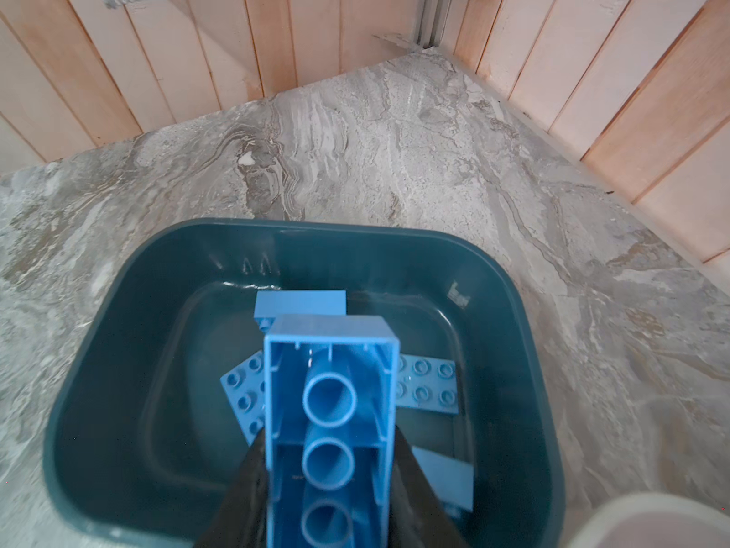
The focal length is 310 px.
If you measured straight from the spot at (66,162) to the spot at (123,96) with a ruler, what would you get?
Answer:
0.116 m
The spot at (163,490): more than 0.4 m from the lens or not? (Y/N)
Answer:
N
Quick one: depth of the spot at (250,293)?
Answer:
0.239 m
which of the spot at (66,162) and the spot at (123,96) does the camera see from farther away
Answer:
the spot at (123,96)
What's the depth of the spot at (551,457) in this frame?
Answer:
0.147 m
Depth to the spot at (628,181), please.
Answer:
0.343 m
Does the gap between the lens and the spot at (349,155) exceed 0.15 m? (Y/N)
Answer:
Y
